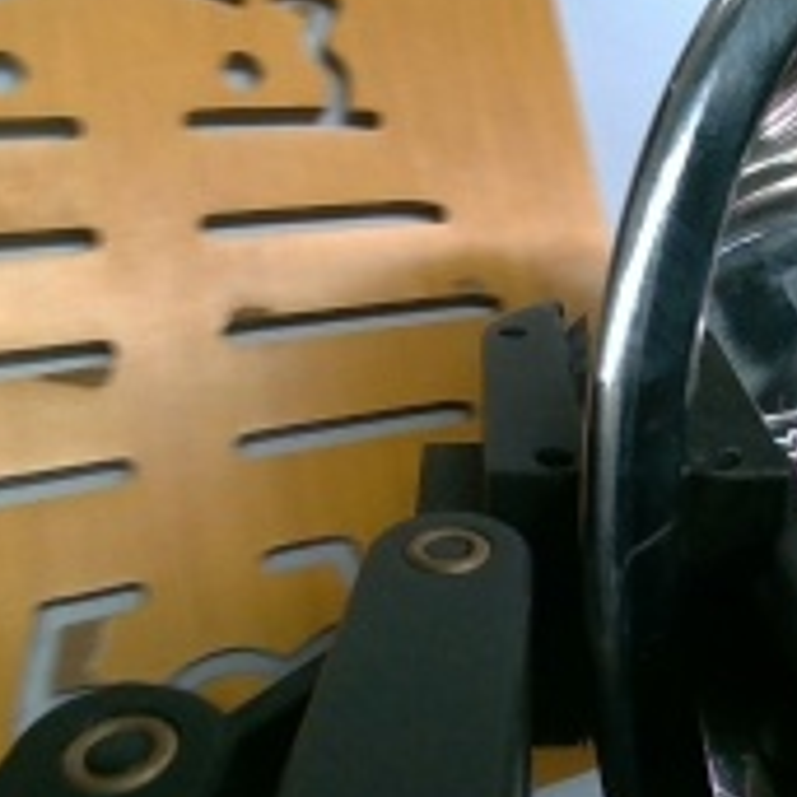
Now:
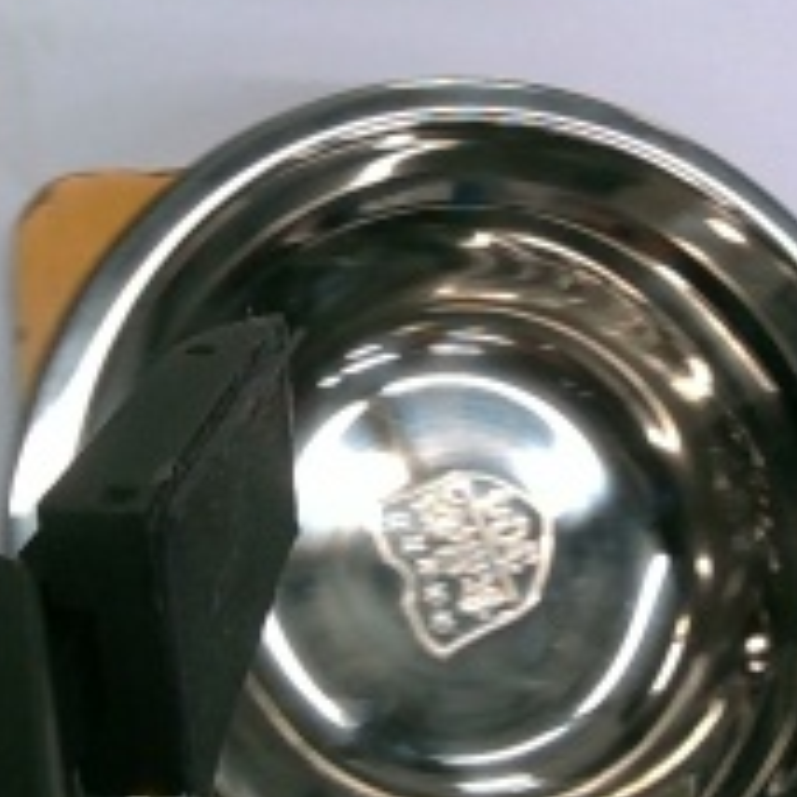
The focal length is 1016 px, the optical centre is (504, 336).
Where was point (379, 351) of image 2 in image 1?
moved
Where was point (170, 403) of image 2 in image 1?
on the gripper
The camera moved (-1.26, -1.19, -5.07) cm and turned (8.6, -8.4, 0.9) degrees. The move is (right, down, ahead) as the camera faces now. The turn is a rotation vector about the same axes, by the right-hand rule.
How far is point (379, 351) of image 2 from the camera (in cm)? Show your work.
Match in image 1: it moved, so can't triangulate
Depth by eye ≈ 18.3 cm
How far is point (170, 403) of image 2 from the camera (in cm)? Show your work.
Match in image 1: it moves with the camera, so can't triangulate
Depth by eye ≈ 8.4 cm
